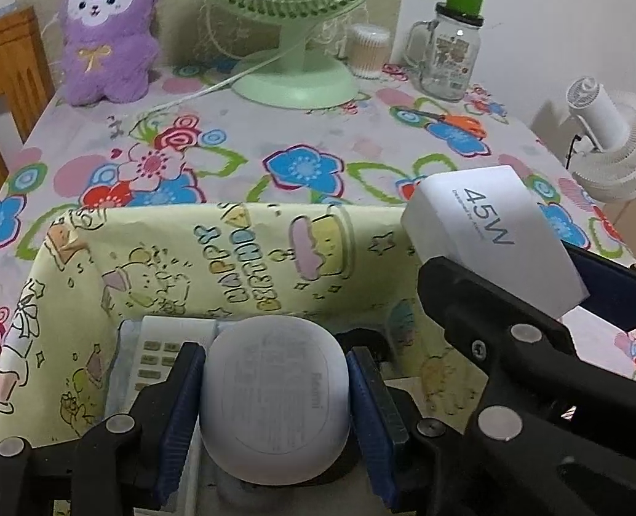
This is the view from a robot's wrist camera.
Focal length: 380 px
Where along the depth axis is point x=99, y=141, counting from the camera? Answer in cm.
34.6 cm
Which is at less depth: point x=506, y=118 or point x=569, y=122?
Point x=506, y=118
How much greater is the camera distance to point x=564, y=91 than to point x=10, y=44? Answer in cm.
40.1 cm
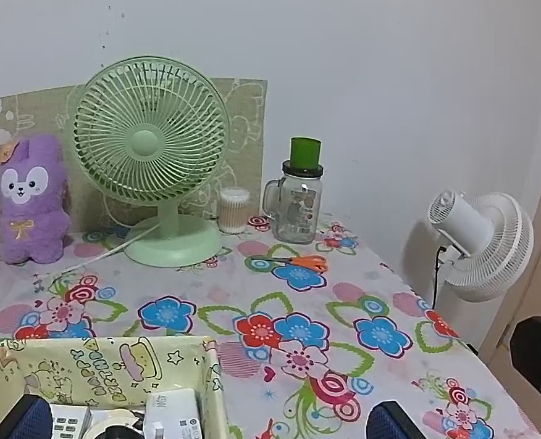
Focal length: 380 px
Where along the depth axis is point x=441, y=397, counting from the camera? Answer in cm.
37.9 cm
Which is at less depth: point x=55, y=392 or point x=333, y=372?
Point x=55, y=392
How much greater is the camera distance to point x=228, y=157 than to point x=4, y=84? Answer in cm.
21.9 cm
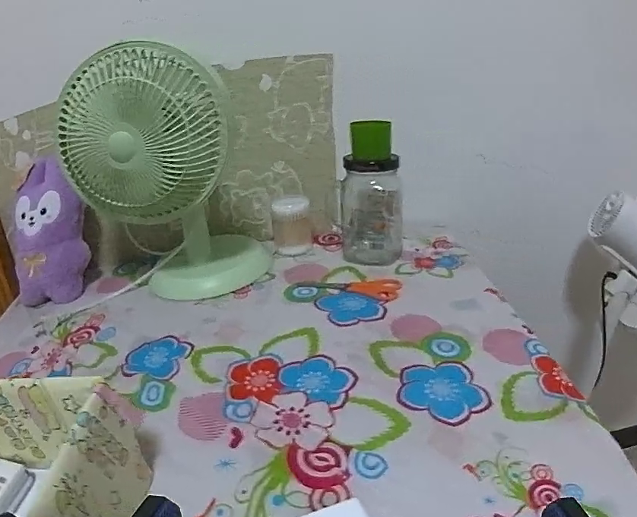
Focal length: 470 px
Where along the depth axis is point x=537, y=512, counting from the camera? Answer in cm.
25.0 cm
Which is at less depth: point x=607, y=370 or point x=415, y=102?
Point x=415, y=102
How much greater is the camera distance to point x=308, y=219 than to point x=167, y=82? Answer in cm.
22.0 cm
